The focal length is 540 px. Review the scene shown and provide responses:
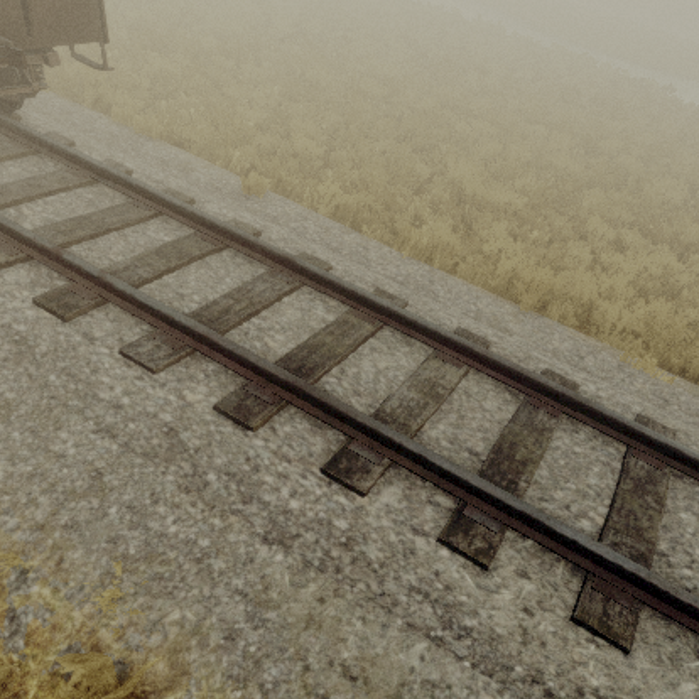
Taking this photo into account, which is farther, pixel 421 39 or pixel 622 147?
pixel 421 39

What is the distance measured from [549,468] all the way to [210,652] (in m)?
2.86

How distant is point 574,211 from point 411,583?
362 inches

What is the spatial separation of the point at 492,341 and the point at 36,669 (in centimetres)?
457

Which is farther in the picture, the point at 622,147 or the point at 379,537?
the point at 622,147

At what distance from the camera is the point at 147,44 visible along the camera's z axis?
13.2 m

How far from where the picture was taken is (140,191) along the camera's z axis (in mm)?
6706

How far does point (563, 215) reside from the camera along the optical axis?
10527 millimetres

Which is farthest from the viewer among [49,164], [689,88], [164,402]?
[689,88]

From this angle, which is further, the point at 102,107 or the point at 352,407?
the point at 102,107

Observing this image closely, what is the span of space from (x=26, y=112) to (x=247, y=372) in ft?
20.5

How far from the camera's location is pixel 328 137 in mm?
11073

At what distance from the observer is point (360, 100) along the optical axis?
12.4 metres

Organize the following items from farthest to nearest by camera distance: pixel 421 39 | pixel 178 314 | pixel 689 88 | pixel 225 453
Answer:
pixel 689 88, pixel 421 39, pixel 178 314, pixel 225 453

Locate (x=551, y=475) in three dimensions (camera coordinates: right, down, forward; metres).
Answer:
(1.66, 1.04, 4.19)

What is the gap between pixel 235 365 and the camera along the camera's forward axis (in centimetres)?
461

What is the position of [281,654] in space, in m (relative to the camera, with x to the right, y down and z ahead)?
(-0.39, 1.77, 2.98)

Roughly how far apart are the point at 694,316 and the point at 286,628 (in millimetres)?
7354

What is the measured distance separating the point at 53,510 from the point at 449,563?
2.60 m

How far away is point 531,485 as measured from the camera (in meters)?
4.07

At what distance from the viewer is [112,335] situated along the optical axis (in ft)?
15.8

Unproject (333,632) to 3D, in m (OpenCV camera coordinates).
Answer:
(-0.09, 1.72, 3.12)
